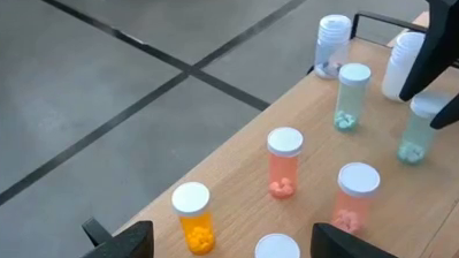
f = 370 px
Looking at the pink bottle near (x=284, y=137) and the white cap near (x=276, y=249), the one closer to the robot's fingers is the white cap.
